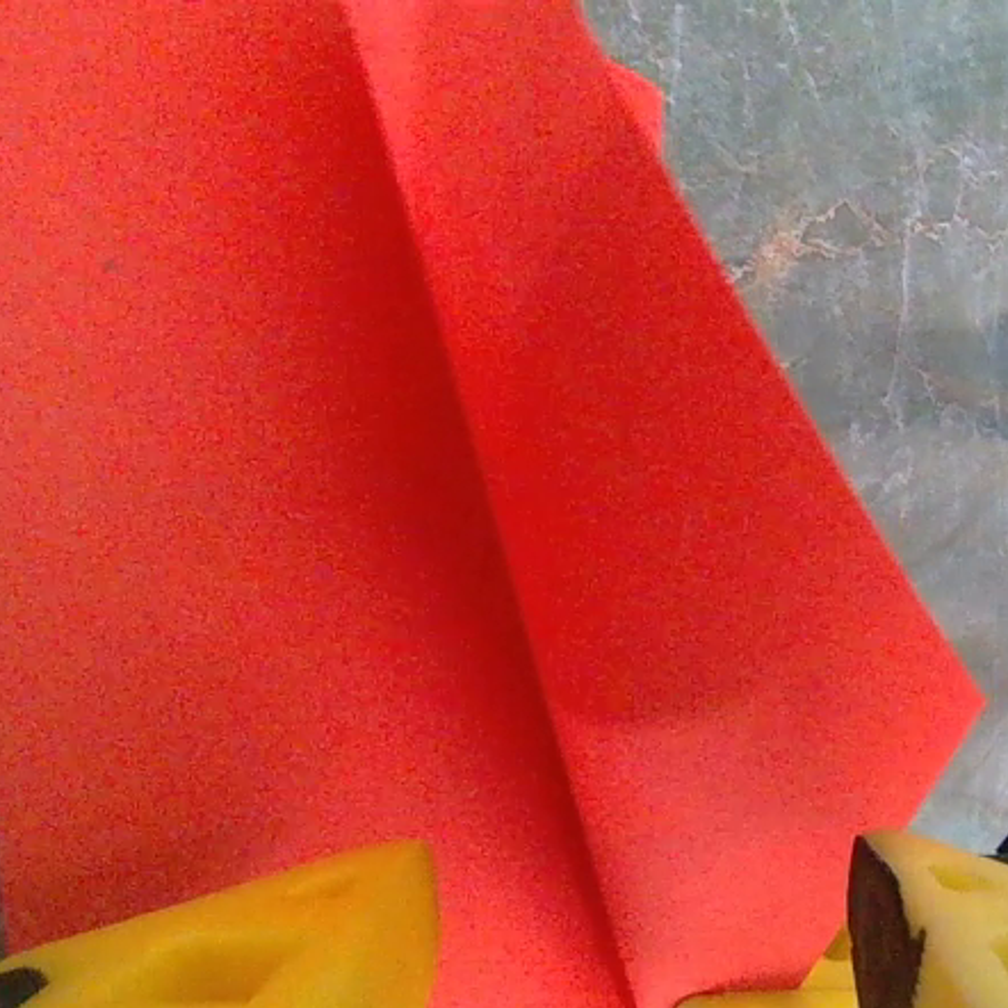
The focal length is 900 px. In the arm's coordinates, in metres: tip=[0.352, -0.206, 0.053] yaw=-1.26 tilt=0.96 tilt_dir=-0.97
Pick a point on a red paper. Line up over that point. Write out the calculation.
Red paper: at (370, 571)
Spot straight below the gripper: (432, 794)
Offset right in the image ≈ -0.005 m
Offset up in the image ≈ 0.030 m
Image right, in the arm's axes = (cos(yaw), sin(yaw)) = (cos(-1.26), sin(-1.26)) = (0.306, -0.952)
Image up, in the arm's axes = (-sin(yaw), cos(yaw)) = (0.952, 0.306)
Move = offset right × image right + offset up × image up = -0.005 × (0.306, -0.952) + 0.030 × (0.952, 0.306) = (0.027, 0.014) m
Goal = tip + move = (0.352, -0.206) + (0.027, 0.014) = (0.379, -0.192) m
Length of the move = √(0.027² + 0.014²) = 0.030 m
Lined up to begin with (within 0.02 m)? 0.030 ≥ 0.02, so no
